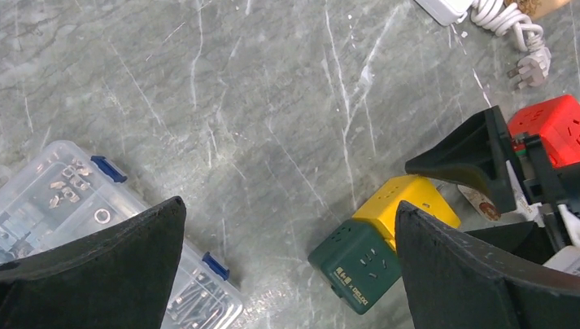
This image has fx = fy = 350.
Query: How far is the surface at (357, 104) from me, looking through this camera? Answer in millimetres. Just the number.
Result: 350
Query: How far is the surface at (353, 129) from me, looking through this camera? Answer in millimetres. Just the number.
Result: 350
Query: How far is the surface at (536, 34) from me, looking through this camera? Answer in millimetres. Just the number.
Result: 354
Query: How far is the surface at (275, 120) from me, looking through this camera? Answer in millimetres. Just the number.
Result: 340
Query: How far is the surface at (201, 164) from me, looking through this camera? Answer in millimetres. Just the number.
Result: 330
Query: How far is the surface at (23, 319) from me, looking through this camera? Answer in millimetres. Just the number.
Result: 65
